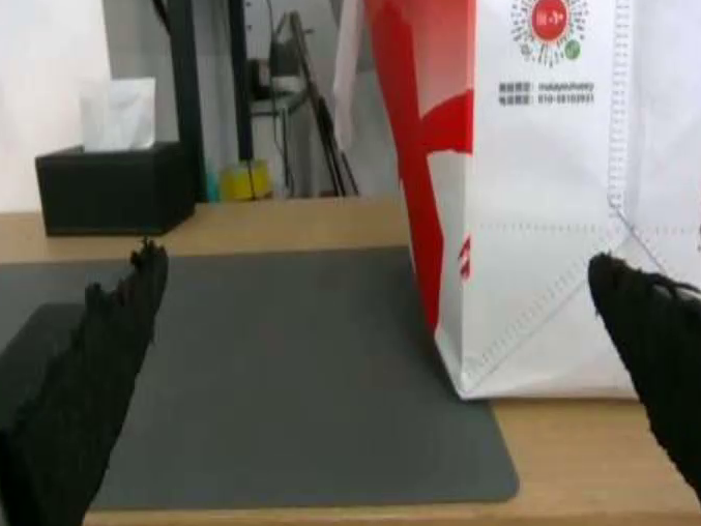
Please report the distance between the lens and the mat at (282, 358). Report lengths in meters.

around 0.444 meters

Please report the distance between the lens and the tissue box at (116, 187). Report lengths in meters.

around 0.744 meters

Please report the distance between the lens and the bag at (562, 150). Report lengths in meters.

around 0.331 meters

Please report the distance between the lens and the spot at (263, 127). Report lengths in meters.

around 2.031 meters

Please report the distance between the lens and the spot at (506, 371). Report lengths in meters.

around 0.363 meters

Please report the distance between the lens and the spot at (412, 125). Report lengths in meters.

around 0.375 meters

